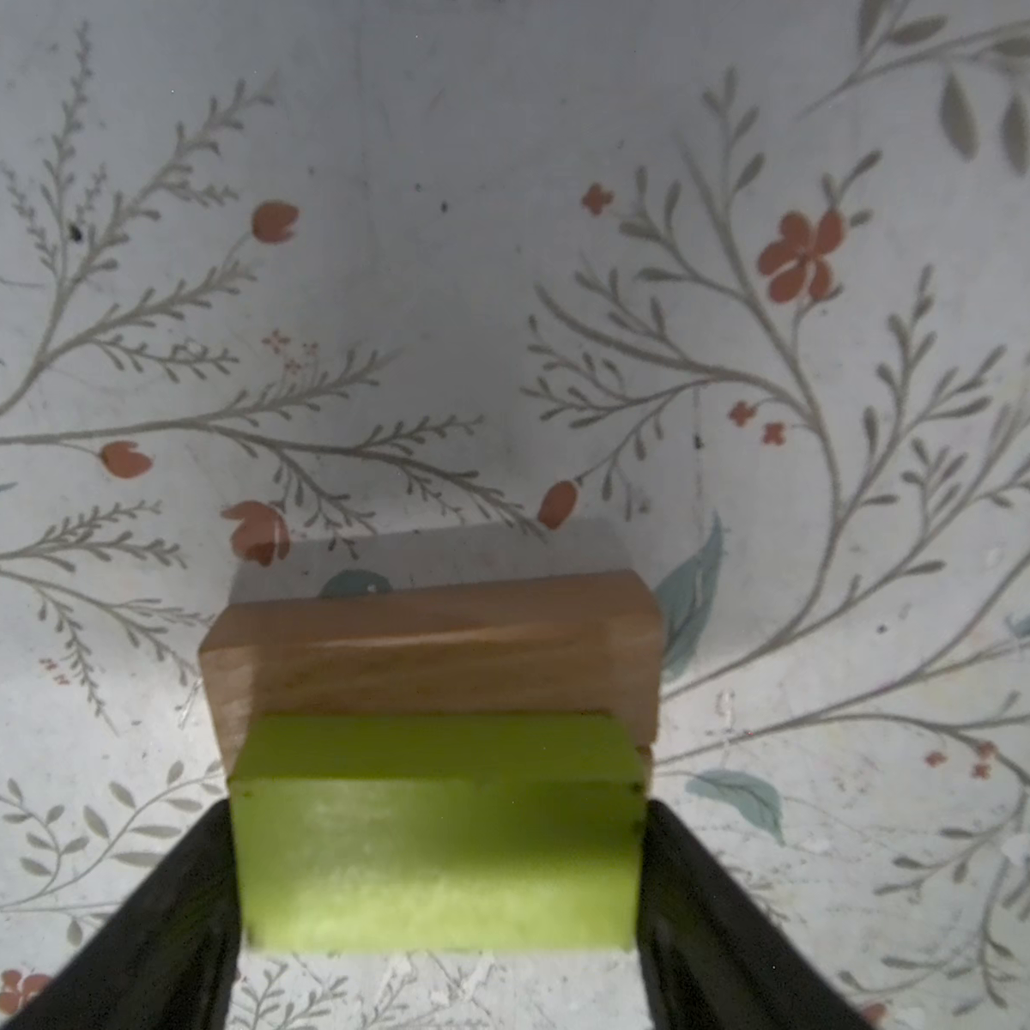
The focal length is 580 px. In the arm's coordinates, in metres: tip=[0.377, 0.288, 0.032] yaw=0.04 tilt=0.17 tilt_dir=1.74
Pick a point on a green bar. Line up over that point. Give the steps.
Green bar: at (430, 856)
Where the gripper would land: (435, 832)
Offset right in the image ≈ -0.001 m
Offset up in the image ≈ 0.004 m
Image right, in the arm's axes = (cos(yaw), sin(yaw)) = (cos(0.04), sin(0.04)) = (0.999, 0.040)
Image up, in the arm's axes = (-sin(yaw), cos(yaw)) = (-0.040, 0.999)
Move = offset right · image right + offset up · image up = -0.001 · (0.999, 0.040) + 0.004 · (-0.040, 0.999) = (-0.001, 0.004) m
Goal = tip + move = (0.377, 0.288) + (-0.001, 0.004) = (0.376, 0.292) m
Length of the move = √((-0.001)² + 0.004²) = 0.004 m
Lined up already (within 0.02 m)? 0.004 < 0.02, so yes
